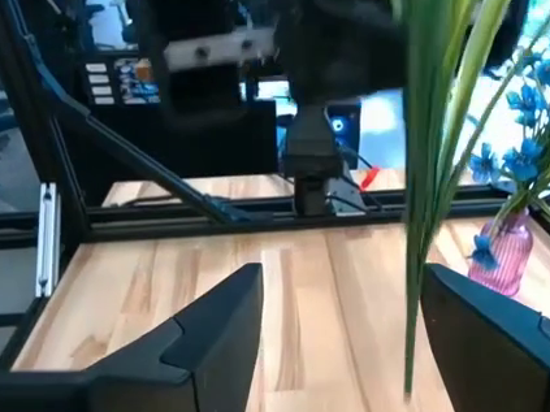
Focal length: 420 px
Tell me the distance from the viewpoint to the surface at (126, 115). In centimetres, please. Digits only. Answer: 169.2
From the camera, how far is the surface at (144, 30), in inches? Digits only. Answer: 6.8
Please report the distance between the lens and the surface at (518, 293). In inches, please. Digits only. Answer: 20.6
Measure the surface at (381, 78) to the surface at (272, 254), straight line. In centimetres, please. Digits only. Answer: 49.2
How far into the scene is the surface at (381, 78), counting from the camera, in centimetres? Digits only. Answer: 14.8
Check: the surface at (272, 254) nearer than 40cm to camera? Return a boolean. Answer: False
